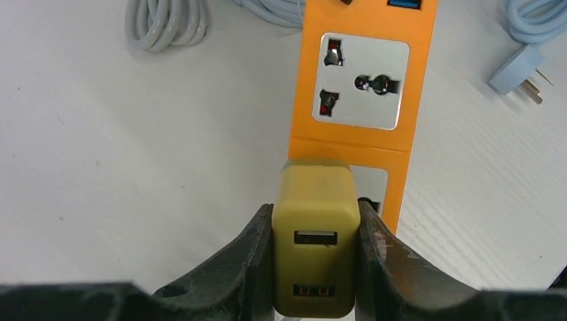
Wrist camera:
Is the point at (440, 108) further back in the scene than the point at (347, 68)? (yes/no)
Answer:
Yes
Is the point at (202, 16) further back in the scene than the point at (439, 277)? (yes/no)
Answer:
Yes
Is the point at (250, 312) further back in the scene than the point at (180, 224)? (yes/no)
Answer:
No
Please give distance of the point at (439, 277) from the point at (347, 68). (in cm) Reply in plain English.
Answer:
About 8.9 cm apart.
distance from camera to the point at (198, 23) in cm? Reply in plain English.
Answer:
It's 29.2 cm away.
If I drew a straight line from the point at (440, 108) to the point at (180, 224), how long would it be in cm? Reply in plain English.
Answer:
Somewhere around 20.3 cm.
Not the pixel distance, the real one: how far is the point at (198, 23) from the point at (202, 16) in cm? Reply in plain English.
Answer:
approx 0.5 cm
